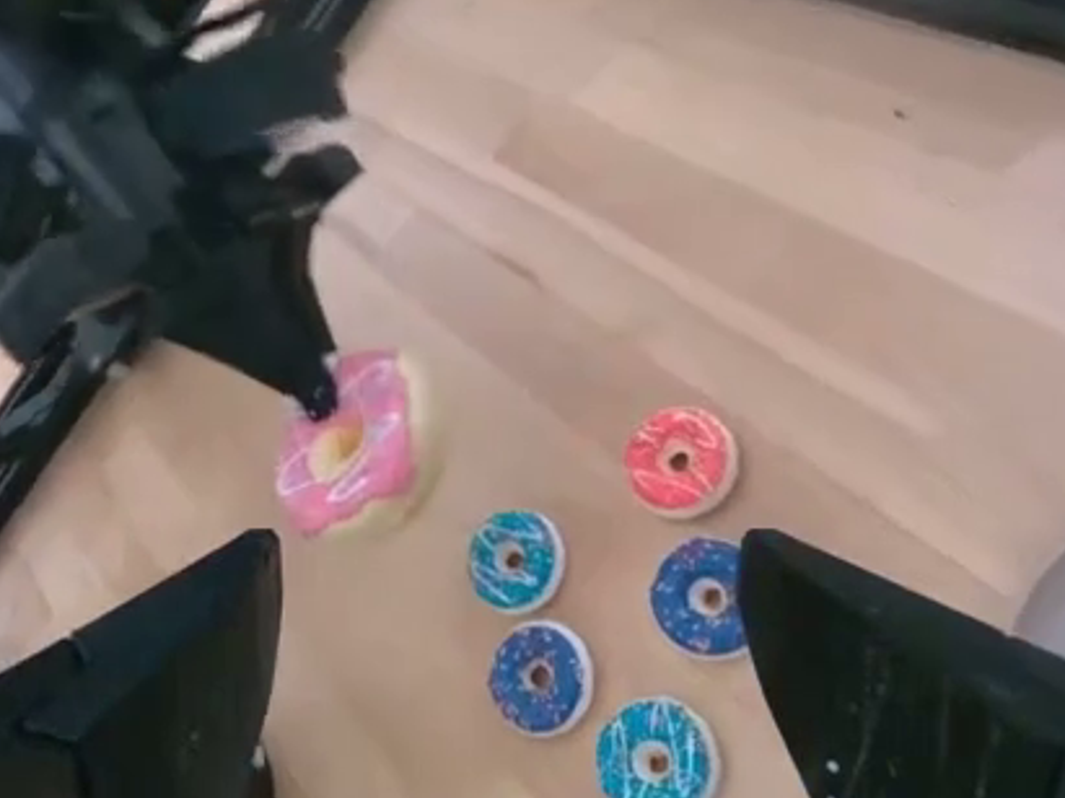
Rotating the image by a half turn, which half holds the pink donut seen at (351,472), right or left?
Answer:
right
Which side of the pink donut seen at (351,472) is the midpoint between the light blue donut seen at (516,550) and the pink donut seen at (351,472), right or left?
Answer:
right
